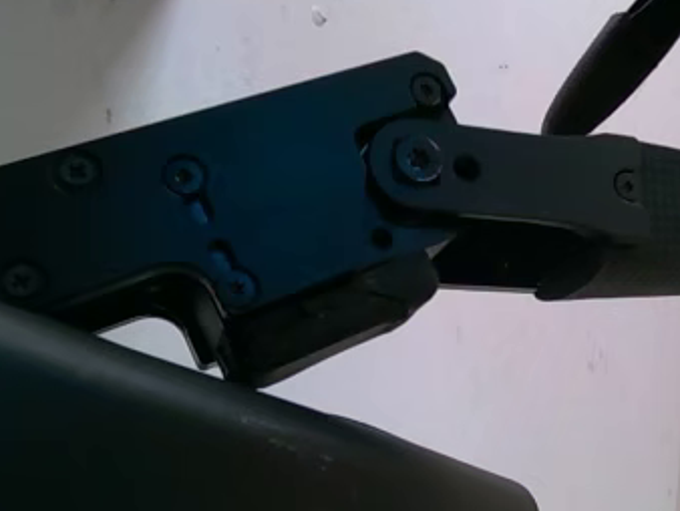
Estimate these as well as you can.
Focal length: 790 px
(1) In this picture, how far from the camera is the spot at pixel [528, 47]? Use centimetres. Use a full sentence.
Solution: The camera sees the spot at pixel [528, 47] at a depth of 36 cm.
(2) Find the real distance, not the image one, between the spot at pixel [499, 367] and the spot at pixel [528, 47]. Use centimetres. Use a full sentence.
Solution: The distance from the spot at pixel [499, 367] to the spot at pixel [528, 47] is 15 cm.
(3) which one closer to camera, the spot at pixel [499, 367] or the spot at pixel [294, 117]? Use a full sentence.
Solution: Of the spot at pixel [499, 367] and the spot at pixel [294, 117], the lower depth value goes to the spot at pixel [294, 117].
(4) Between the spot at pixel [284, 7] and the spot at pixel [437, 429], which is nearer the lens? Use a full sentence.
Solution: Out of the spot at pixel [437, 429] and the spot at pixel [284, 7], closest to the camera is the spot at pixel [284, 7].
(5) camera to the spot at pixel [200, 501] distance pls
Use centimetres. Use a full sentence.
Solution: As far as I can tell, the spot at pixel [200, 501] is 6 cm from the camera.
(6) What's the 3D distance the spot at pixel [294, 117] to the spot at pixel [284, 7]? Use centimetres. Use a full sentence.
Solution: The real-world distance between the spot at pixel [294, 117] and the spot at pixel [284, 7] is approximately 15 cm.
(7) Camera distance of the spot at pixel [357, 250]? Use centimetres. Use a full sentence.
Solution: The spot at pixel [357, 250] lies at roughly 8 cm from the camera.
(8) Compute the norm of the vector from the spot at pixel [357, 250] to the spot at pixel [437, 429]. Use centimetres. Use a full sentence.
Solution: From the spot at pixel [357, 250] to the spot at pixel [437, 429] it is 21 cm.
